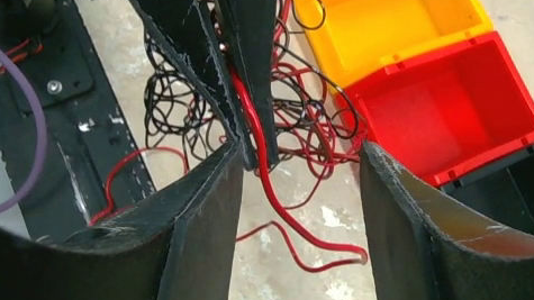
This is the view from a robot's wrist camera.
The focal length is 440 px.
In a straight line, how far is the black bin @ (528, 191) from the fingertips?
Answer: about 42.0 cm
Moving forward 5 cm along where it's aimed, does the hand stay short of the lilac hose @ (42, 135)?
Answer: yes
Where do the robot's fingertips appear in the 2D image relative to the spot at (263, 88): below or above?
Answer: below
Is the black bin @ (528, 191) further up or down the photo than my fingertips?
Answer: down
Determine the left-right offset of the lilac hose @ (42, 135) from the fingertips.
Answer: left by 21.7 cm
